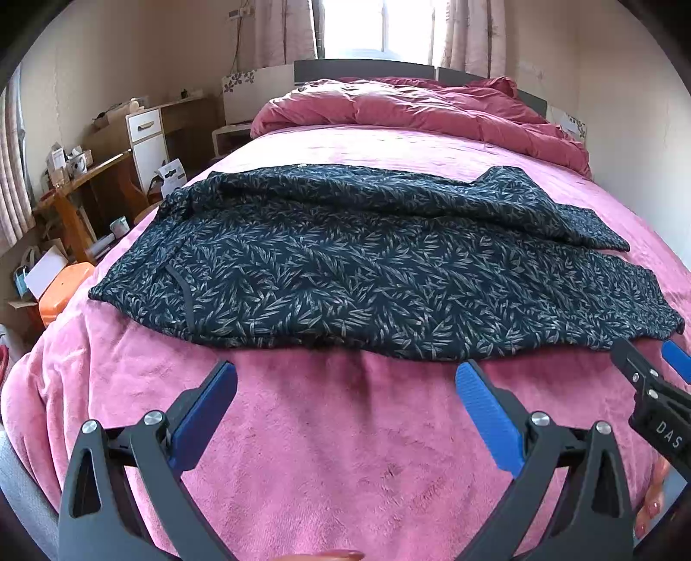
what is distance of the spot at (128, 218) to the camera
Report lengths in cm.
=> About 99.1 centimeters from the camera.
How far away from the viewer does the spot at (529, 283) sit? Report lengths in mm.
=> 228 millimeters from the camera.
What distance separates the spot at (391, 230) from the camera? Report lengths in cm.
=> It's 27.9 centimeters away.
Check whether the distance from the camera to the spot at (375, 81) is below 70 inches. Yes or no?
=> yes
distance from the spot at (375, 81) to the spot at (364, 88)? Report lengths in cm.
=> Roughly 41.5 centimeters in a straight line.
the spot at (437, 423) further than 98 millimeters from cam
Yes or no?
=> yes
